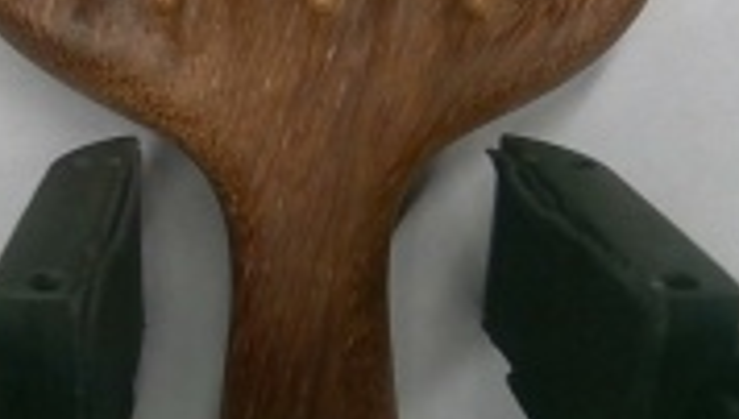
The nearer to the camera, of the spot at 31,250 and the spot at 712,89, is the spot at 31,250.
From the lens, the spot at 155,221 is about 101 mm away.
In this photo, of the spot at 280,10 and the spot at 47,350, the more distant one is the spot at 280,10.
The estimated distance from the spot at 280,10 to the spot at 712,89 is 63 mm.
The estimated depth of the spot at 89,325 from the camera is 69 mm.
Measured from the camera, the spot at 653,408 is 74 mm away.
